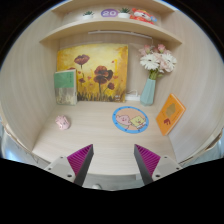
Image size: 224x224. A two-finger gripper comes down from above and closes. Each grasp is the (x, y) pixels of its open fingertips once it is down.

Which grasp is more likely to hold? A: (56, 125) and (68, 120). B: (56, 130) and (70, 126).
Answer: A

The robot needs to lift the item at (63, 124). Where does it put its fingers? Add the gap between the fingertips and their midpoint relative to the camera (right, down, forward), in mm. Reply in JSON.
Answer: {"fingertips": [[57, 127], [68, 119]], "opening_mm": 83, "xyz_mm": [-275, 66, 432]}

